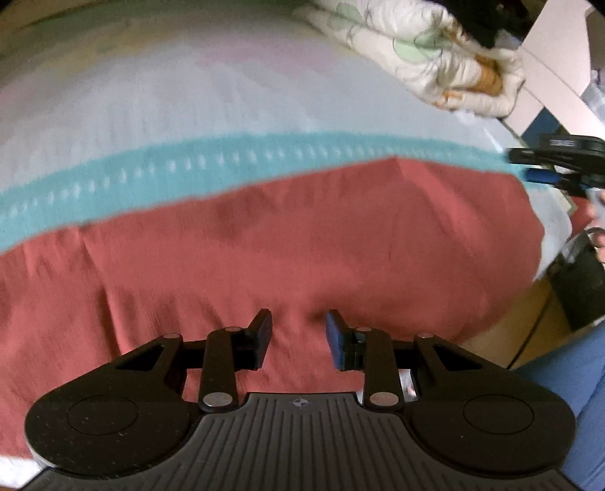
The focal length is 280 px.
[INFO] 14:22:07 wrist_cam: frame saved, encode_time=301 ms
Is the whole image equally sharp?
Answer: No, the black gripper in the foreground looks sharper than the softly blurred background.
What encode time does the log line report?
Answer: 301 ms
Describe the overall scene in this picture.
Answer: A black two-fingered gripper is in front of a bed with a piece of red fabric spread across a pale sheet that has a teal stripe. A bundled, patterned white quilt sits toward the back, and part of another black gripper shows at the right edge. Some blue fabric is visible in the lower right corner.
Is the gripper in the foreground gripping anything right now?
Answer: No, its two fingers are apart with nothing held between them.
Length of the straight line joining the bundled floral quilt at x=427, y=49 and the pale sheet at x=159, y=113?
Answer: Somewhere around 564 millimeters.
